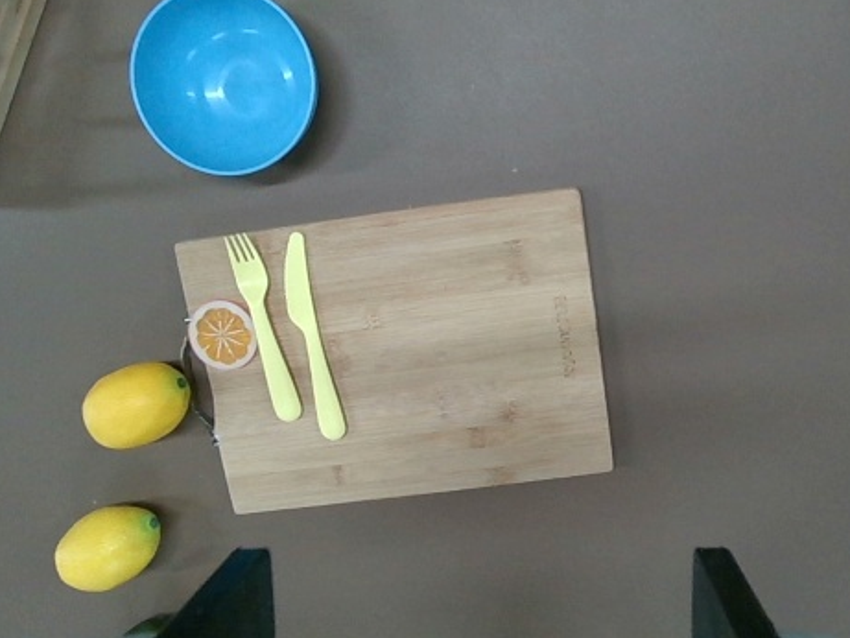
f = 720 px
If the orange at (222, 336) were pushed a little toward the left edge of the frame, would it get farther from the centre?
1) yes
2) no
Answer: 1
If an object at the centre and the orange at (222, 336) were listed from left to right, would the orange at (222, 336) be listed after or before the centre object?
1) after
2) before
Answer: 2
